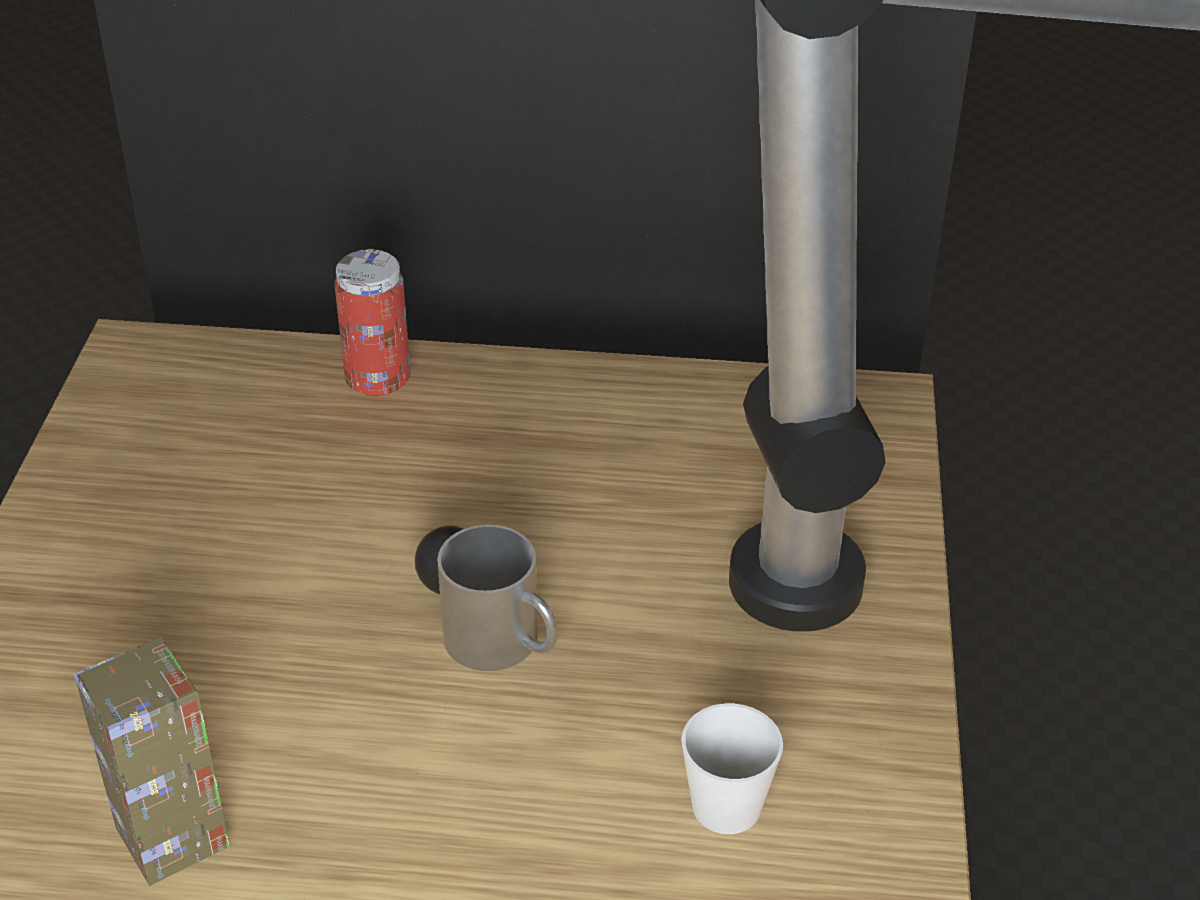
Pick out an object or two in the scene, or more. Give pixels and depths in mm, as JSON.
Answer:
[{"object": "box", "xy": [154, 759], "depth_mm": 1362}, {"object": "mug", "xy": [491, 615], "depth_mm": 1577}]

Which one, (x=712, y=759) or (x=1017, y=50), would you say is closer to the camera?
(x=712, y=759)

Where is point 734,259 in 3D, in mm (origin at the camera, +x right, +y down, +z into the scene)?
(161, -227, 2118)

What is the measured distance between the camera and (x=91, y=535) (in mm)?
1756

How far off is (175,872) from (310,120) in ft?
3.089

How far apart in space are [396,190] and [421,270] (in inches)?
4.54

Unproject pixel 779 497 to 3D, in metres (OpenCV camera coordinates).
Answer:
(0.162, 0.043, 1.602)

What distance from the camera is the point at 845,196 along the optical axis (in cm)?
138.6

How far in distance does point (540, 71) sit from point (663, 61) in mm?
138

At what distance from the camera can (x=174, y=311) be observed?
2252mm

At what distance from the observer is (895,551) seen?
1.749 m

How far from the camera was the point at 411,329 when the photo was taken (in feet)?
7.329

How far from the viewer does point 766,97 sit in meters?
1.337

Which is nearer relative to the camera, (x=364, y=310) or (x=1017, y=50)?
(x=364, y=310)

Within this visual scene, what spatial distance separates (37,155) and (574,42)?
1.904m

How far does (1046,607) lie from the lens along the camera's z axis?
8.491 ft

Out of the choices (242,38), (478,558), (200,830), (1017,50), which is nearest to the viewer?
(200,830)

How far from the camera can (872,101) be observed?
1964 mm
